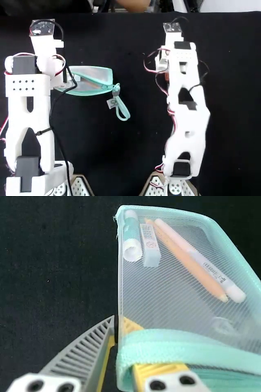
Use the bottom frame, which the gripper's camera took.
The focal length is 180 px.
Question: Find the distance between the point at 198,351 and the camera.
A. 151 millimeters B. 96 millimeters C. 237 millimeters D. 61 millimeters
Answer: B

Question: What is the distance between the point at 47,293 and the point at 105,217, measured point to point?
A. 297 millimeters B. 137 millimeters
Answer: B

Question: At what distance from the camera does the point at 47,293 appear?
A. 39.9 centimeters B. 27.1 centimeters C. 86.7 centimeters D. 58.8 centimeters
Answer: B

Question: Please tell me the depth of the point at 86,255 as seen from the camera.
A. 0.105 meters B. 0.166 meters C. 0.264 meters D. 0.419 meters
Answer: C

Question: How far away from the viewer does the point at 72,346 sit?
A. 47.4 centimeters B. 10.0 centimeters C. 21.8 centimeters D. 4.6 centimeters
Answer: B

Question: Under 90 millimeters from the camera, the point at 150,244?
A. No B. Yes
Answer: A

